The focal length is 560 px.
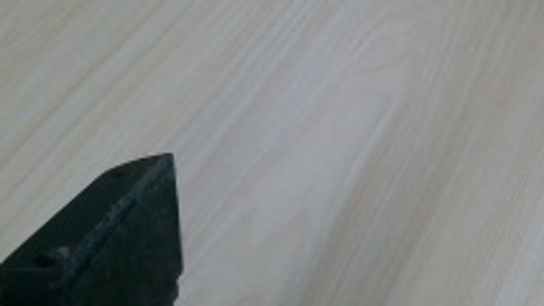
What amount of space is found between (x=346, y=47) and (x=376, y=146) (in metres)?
0.060

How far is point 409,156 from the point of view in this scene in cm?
25.6

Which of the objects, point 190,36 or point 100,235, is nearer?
point 100,235

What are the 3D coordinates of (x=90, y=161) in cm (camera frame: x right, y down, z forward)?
(-8.3, 0.4, 27.1)

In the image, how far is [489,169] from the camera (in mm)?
249

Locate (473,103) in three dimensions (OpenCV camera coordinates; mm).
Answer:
(100, -25, 265)

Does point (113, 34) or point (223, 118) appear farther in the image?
point (113, 34)

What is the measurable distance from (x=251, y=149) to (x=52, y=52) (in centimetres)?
12.0

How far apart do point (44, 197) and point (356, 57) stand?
162mm

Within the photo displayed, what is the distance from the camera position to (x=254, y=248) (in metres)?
0.244

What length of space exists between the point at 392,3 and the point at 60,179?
189mm

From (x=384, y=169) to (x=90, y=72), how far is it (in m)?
0.156

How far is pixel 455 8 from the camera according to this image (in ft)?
0.957

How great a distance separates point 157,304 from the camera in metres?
0.088

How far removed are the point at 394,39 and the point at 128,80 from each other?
0.137 meters

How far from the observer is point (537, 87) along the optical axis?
0.266 metres

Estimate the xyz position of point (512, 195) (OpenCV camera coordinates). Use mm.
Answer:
(110, 19, 243)

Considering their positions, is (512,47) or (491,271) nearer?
(491,271)

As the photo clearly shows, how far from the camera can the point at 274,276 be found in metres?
0.238

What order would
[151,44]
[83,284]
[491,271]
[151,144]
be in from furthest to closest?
[151,44]
[151,144]
[491,271]
[83,284]

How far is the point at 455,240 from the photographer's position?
0.774 ft

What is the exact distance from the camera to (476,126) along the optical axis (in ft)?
0.851

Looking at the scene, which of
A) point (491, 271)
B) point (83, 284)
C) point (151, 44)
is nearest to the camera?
point (83, 284)
